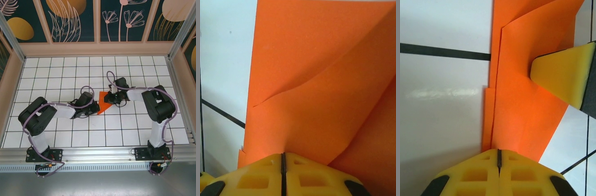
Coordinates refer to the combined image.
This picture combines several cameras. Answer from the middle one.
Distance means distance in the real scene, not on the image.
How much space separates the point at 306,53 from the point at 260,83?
33mm

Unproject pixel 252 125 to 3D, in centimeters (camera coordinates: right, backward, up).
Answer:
(-2.8, -10.5, -1.6)

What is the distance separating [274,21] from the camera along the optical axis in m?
0.081

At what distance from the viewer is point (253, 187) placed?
0.069m

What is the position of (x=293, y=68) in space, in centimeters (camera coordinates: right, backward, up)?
(-0.2, -8.0, 1.3)

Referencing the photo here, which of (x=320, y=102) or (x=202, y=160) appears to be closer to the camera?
(x=320, y=102)

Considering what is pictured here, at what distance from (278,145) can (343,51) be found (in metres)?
0.057

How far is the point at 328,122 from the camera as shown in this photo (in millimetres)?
73

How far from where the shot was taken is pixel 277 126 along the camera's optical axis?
91 millimetres

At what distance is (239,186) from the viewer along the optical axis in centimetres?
6.1

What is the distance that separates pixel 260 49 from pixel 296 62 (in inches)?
0.95

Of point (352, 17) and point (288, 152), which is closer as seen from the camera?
point (352, 17)

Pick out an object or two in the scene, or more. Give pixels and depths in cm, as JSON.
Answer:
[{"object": "paper", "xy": [316, 78], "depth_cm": 7.3}]

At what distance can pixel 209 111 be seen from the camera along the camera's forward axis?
0.459 feet

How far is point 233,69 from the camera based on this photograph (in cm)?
11.0

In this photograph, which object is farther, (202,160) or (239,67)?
(202,160)

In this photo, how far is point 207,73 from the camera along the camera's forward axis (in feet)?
0.430
